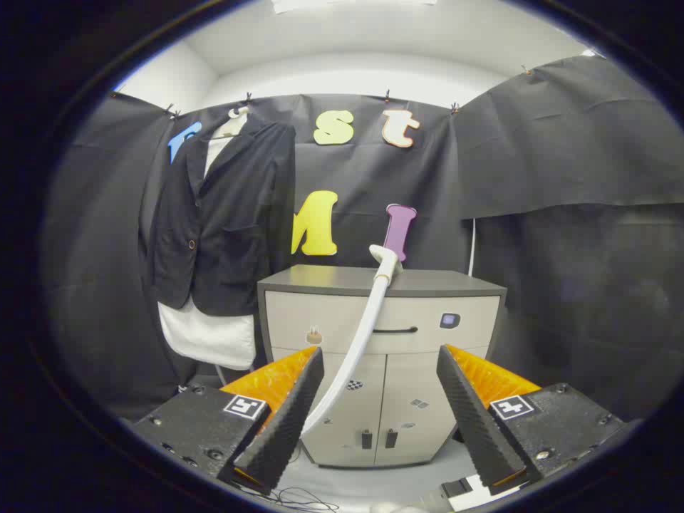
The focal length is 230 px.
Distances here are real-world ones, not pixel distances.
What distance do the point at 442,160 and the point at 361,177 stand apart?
0.450 metres

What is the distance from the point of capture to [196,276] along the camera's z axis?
55.6cm

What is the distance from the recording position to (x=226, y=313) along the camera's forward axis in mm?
555

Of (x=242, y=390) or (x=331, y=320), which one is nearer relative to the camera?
(x=242, y=390)

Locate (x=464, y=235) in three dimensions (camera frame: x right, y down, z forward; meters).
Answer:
(0.604, -0.125, 1.027)

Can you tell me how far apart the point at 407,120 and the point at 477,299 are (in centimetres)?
110.0

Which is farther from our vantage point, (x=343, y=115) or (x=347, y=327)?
(x=343, y=115)

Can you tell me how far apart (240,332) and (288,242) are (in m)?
0.329

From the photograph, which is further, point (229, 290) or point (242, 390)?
point (229, 290)

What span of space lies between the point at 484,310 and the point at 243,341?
2.087 ft

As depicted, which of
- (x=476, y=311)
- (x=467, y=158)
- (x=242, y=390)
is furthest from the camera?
(x=467, y=158)

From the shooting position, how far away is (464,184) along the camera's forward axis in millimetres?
953

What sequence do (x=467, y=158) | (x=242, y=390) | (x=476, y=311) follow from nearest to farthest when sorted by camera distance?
1. (x=242, y=390)
2. (x=476, y=311)
3. (x=467, y=158)

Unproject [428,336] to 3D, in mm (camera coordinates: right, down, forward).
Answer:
(187, 208, 459)

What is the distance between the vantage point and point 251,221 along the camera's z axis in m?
0.575

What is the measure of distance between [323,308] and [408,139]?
103.4 cm

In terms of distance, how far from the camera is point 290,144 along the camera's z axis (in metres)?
0.596

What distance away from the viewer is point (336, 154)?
39.82 inches

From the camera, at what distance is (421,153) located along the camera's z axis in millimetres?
1015

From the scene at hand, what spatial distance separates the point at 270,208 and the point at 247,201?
69mm

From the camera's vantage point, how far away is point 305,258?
1055 mm

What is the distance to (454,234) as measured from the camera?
1.031 m

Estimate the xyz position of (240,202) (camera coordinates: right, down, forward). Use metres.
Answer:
(-0.285, -0.166, 0.571)
